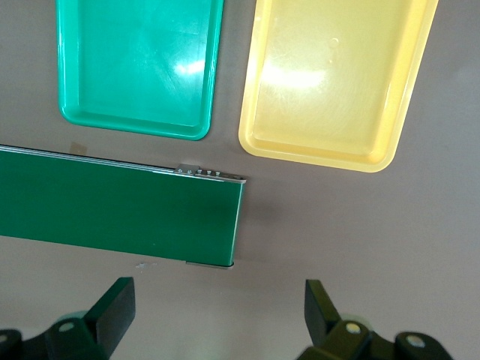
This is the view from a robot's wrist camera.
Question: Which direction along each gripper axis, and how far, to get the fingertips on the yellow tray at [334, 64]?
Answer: right by 16.5 cm; up by 21.4 cm; forward by 33.4 cm

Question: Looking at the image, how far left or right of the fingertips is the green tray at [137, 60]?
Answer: left by 15.9 cm

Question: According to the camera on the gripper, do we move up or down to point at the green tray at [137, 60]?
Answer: up

